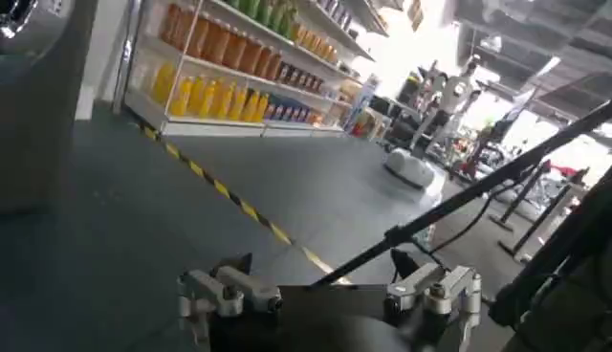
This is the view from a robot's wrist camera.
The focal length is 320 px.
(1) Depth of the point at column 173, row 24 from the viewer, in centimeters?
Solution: About 172.0 centimeters.
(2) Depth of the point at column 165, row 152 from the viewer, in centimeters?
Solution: About 162.4 centimeters.
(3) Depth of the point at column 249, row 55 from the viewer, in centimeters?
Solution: About 213.8 centimeters.
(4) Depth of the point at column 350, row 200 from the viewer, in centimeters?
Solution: About 233.1 centimeters.
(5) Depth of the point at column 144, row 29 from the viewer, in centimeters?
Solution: About 176.1 centimeters.
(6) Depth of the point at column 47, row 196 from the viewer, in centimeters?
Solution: About 90.6 centimeters.
